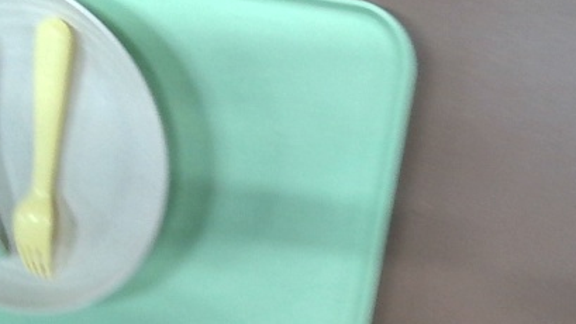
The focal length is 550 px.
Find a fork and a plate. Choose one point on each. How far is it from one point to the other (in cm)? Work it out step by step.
Fork: at (37, 209), depth ~ 32.8 cm
Plate: at (114, 165), depth ~ 32.5 cm
Gap in the image plane ~ 5.6 cm
Depth gap = 32.8 - 32.5 = 0.3 cm
Straight-line distance = sqrt(gap in the image plane**2 + depth gap**2) = sqrt(5.6**2 + 0.3**2) = 5.6 cm
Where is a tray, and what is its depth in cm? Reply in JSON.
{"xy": [283, 88], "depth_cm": 30.3}
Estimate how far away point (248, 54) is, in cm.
30.1
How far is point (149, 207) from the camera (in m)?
0.328
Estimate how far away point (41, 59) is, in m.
0.305
